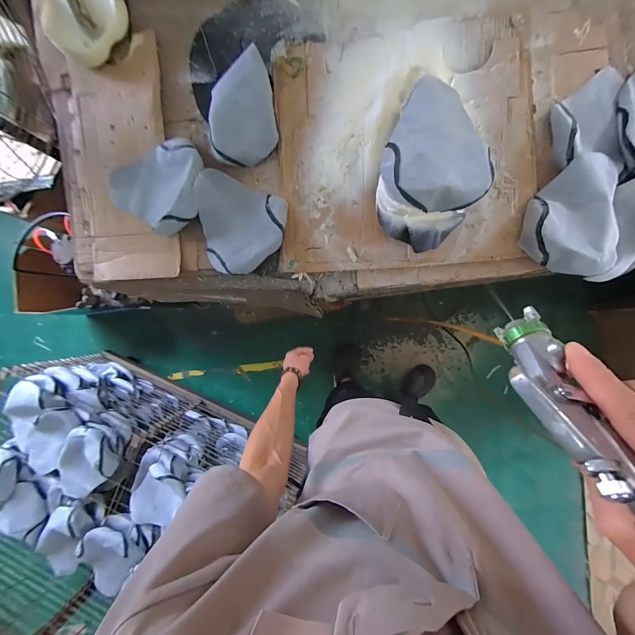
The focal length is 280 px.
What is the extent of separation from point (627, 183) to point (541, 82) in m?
0.299

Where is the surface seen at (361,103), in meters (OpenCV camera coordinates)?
(0.106, -0.514, 0.682)

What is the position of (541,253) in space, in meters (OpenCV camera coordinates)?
(0.461, -0.133, 0.587)

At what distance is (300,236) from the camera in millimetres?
715

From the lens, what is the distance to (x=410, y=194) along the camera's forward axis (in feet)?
1.704

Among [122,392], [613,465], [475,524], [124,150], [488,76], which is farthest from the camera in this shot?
[122,392]

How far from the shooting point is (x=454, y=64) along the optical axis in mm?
658

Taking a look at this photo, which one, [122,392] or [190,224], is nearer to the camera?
[190,224]

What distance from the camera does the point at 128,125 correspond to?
2.401 ft

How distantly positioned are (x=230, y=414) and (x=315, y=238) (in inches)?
43.82

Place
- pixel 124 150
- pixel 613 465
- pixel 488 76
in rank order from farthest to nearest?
pixel 124 150, pixel 488 76, pixel 613 465

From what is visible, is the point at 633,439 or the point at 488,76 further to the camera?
the point at 488,76

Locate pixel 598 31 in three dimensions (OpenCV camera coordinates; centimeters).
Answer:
(64.9, -66.0, 65.7)

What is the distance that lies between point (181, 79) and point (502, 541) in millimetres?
1096

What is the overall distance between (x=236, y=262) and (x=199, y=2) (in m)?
0.668

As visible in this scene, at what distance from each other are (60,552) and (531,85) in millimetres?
2169

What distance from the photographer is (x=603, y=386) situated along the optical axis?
0.559 feet

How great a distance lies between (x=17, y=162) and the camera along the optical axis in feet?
2.847

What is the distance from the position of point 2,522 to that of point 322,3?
85.89 inches

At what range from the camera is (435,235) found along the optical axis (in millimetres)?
608

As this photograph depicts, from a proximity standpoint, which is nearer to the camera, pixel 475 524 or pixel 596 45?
pixel 475 524

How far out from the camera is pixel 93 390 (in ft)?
3.817

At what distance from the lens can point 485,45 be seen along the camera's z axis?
655 mm
